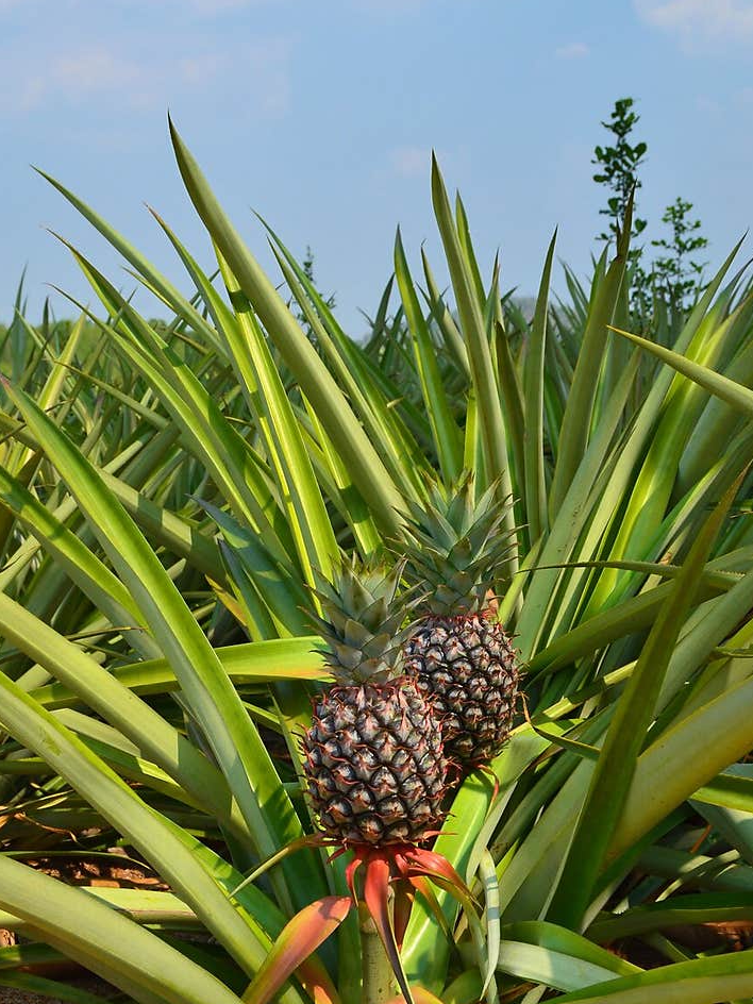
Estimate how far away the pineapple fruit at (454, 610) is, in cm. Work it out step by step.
Opposite edges: (436, 486), (459, 776)
Actual size ≈ 38.1 cm
Apparent size = √((459 − 436)² + (776 − 486)²) = 291 px
Focal length ≈ 1070 px
Depth = focal length × actual size / apparent size = 1070 × 38.1 / 291 = 140.1 cm
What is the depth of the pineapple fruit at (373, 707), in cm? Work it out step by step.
Opposite edges: (357, 565), (380, 852)
Actual size ≈ 27.7 cm
Apparent size = √((380 − 357)² + (852 − 565)²) = 288 px
Depth = focal length × actual size / apparent size = 1070 × 27.7 / 288 = 102.9 cm
